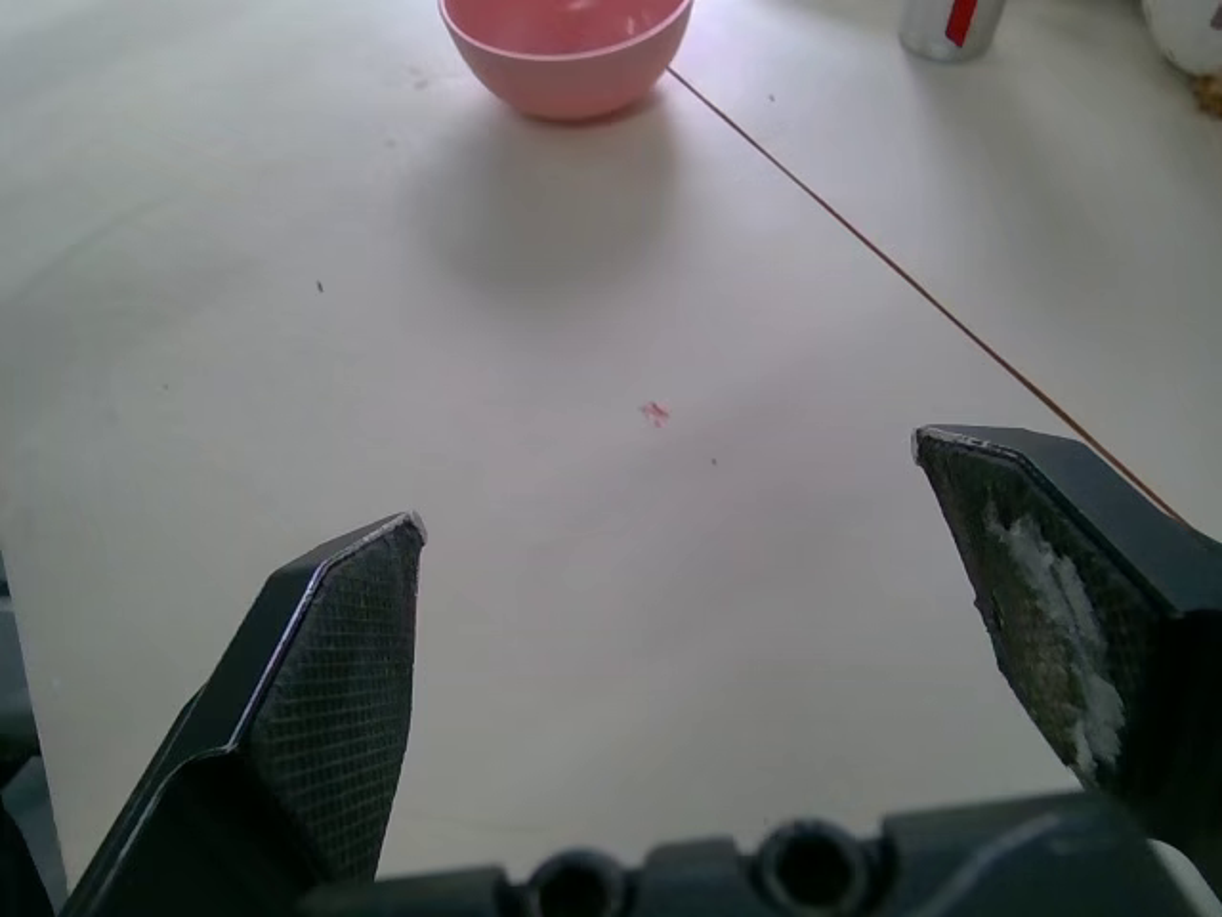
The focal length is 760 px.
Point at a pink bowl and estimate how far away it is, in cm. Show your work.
Location: (562, 58)
Endpoints: (466, 60), (671, 60)
Size in pixels = 671 − 466 = 205 px
True size ≈ 9.9 cm
Distance = focal length × true size / size in pixels = 760 × 9.9 / 205 = 36.7 cm
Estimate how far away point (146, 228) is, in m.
0.37
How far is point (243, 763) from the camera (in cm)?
6.0
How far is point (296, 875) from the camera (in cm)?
6.6
